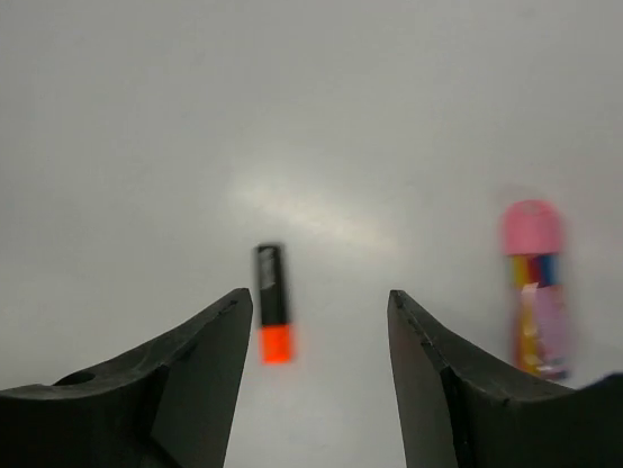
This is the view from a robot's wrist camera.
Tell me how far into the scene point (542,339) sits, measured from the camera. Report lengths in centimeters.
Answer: Somewhere near 32 centimeters.
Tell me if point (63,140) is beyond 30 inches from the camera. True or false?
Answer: False
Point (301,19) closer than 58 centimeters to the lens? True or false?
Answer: True
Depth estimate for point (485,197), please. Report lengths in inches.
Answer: Its depth is about 14 inches.
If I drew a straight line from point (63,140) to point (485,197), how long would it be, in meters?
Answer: approx 0.42 meters
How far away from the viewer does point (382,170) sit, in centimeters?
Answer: The depth is 38 centimeters.
